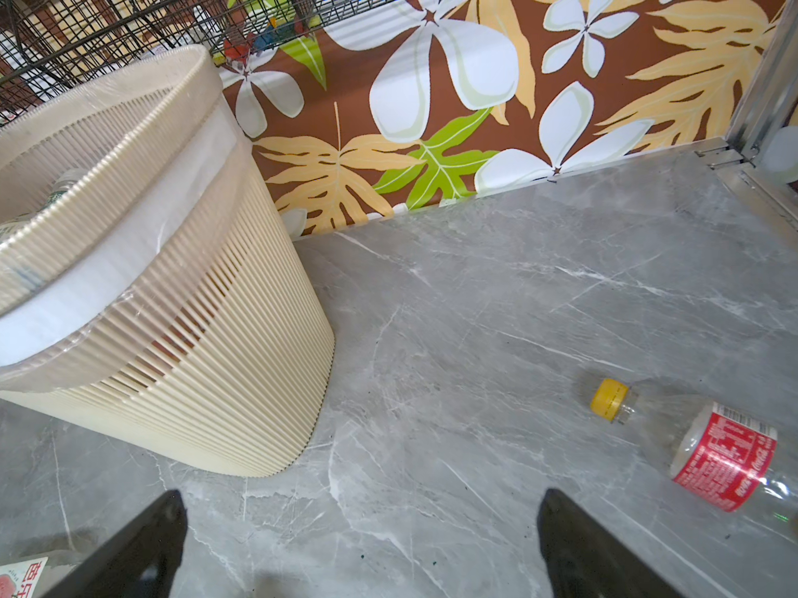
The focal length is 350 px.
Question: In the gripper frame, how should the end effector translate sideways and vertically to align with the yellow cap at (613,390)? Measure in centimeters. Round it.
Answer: Shift 20 centimeters to the right and 9 centimeters down.

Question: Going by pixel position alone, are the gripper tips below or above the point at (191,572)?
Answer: In the image, the gripper tips are above the point at (191,572).

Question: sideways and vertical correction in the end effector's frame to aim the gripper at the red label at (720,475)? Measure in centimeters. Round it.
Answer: To line the gripper up with the red label at (720,475) in its own frame, it should move 23 centimeters to the right and 10 centimeters down.

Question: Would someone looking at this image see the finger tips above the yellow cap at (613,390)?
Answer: No.

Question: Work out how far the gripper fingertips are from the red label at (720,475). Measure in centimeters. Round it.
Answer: Looks like 27 centimeters.

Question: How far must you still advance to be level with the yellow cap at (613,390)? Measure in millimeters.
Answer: Estimated 161 millimeters.

